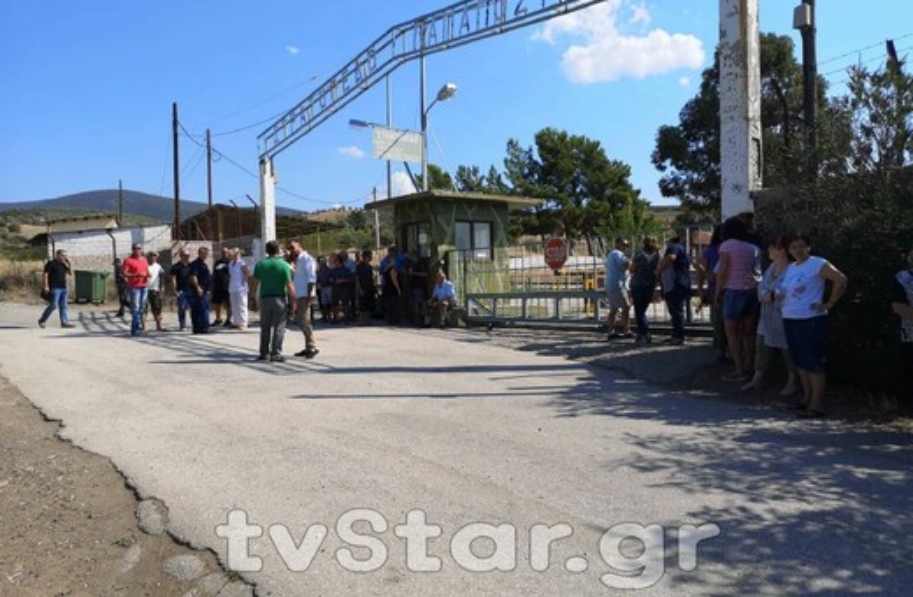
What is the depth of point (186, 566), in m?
3.974
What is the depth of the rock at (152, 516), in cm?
468.6
